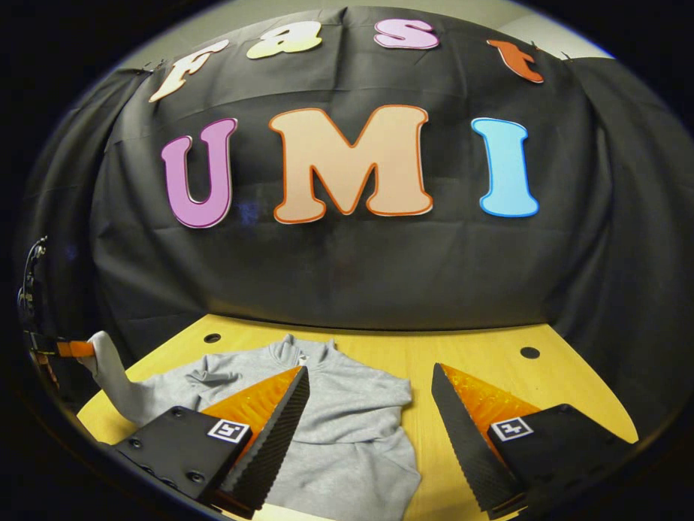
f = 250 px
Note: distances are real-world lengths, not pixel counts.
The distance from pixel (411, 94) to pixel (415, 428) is 82.9 cm.
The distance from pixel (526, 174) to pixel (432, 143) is 27.0 cm.
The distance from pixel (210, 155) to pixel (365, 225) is 47.2 cm.
